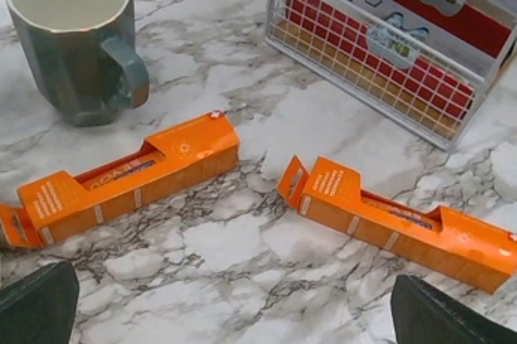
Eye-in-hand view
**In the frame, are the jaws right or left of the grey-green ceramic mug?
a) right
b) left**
a)

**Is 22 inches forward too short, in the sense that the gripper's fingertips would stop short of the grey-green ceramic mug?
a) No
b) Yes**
a)

